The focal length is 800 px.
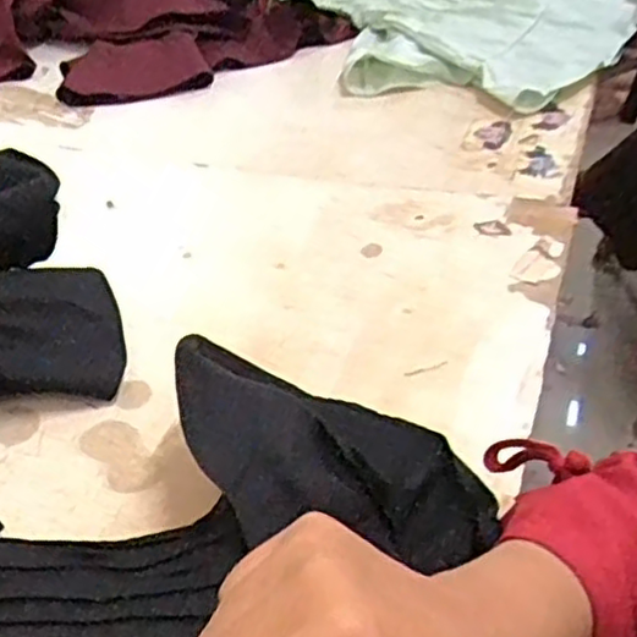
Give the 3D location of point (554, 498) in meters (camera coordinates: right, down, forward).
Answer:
(0.099, 0.077, 0.355)

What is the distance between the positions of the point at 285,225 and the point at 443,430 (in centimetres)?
27.4

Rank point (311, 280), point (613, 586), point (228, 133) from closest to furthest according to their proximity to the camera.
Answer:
point (613, 586) → point (311, 280) → point (228, 133)

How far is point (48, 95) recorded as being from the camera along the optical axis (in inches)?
37.13

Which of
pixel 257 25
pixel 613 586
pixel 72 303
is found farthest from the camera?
pixel 257 25

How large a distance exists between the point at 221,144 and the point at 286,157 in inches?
2.74

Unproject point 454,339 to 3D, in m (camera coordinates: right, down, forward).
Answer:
(0.095, 0.016, 0.594)

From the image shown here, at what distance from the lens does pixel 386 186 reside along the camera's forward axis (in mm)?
768

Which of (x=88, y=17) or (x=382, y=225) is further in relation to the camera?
(x=88, y=17)

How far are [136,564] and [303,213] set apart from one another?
42.2 centimetres

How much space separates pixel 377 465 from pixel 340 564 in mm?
248

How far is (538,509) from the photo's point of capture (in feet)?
1.136

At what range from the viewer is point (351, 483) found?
439 millimetres

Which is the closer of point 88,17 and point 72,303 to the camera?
point 72,303

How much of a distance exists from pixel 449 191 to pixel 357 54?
0.307 meters

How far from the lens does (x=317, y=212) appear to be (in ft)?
2.419

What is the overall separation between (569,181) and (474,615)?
1.936 feet

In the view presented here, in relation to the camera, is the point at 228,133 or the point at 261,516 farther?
the point at 228,133

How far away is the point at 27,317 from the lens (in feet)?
1.850

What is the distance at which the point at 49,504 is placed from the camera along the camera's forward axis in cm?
48.0

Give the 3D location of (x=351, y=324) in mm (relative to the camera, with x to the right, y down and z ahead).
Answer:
(24, 5, 619)

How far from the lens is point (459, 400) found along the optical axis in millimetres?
540

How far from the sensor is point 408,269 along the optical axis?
2.196ft
